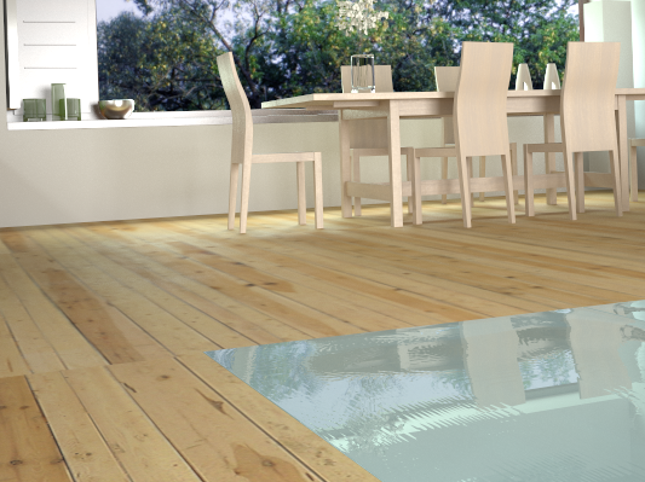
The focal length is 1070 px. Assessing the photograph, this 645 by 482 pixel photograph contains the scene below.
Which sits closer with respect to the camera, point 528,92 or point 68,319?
point 68,319

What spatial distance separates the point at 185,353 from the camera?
271cm

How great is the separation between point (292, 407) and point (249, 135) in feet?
13.3

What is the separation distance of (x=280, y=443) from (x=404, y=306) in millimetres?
1430

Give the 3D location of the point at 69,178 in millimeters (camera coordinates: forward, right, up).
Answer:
(7444, -1698, 434)

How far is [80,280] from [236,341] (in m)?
1.59

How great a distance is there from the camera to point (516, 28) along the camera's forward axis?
897 centimetres

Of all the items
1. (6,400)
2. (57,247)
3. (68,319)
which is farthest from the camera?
(57,247)

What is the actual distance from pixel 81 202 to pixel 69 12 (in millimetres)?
1383

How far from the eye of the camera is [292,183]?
7.97 m

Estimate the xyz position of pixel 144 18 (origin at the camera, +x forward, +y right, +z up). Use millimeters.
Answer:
(7939, -1307, 1639)

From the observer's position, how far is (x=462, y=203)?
583 centimetres

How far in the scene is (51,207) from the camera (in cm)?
742

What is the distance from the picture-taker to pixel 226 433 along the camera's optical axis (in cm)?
196

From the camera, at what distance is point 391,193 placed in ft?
19.8

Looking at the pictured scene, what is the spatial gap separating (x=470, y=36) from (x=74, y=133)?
133 inches

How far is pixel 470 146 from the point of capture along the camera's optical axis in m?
5.84

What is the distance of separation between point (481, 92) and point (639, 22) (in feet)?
10.8

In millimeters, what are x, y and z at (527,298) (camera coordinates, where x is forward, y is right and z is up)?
(3282, 627, -179)

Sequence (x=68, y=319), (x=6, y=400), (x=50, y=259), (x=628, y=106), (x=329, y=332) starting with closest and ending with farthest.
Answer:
(x=6, y=400)
(x=329, y=332)
(x=68, y=319)
(x=50, y=259)
(x=628, y=106)

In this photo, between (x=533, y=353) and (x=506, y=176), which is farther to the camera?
(x=506, y=176)

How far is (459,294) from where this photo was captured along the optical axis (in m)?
3.45

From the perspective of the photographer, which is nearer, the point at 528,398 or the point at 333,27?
the point at 528,398
